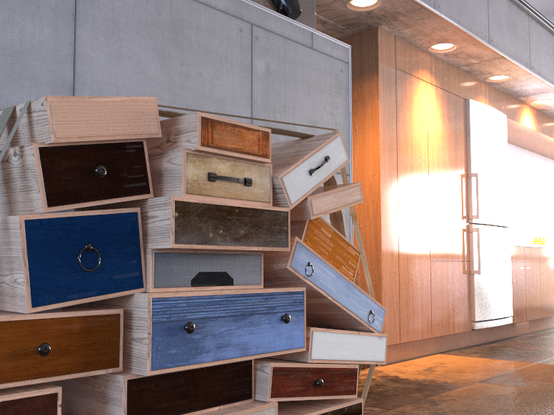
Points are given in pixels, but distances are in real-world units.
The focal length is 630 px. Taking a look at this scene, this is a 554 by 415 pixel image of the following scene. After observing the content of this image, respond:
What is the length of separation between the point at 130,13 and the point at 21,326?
1.60 meters

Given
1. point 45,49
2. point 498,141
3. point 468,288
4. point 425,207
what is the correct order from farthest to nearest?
point 498,141
point 468,288
point 425,207
point 45,49

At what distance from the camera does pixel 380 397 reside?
3733mm

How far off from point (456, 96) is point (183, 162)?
189 inches

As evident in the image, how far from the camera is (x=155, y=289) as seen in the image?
6.07ft

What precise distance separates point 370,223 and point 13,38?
3.31 meters

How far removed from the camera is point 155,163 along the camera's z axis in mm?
1964

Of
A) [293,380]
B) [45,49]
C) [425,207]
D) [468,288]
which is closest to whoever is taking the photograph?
[293,380]

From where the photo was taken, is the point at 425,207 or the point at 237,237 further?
the point at 425,207

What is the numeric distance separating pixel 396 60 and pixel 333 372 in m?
3.57

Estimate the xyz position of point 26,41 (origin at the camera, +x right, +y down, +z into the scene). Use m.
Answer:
(-0.92, -0.61, 2.34)

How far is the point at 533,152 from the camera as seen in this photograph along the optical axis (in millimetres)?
9211

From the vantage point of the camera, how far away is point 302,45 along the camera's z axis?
3.58 meters

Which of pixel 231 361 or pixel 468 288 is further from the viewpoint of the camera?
pixel 468 288

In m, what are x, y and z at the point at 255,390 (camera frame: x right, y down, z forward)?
(-0.07, 0.62, 2.14)

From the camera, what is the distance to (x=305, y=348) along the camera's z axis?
2.27 metres

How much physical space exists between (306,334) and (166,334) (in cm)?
67

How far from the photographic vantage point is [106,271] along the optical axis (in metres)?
1.74

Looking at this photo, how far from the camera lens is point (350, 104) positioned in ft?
12.8

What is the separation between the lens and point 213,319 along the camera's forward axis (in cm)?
195

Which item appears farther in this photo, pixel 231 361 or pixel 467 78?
pixel 467 78

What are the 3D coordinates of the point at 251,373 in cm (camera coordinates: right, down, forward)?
(-9, 56, 212)

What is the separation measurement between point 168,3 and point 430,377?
120 inches
